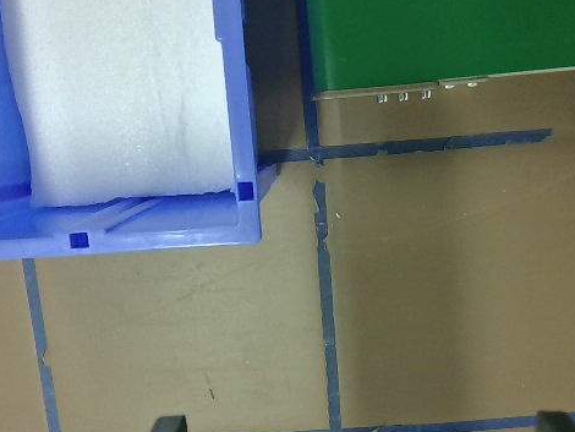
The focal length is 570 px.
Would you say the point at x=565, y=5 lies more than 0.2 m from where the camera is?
yes
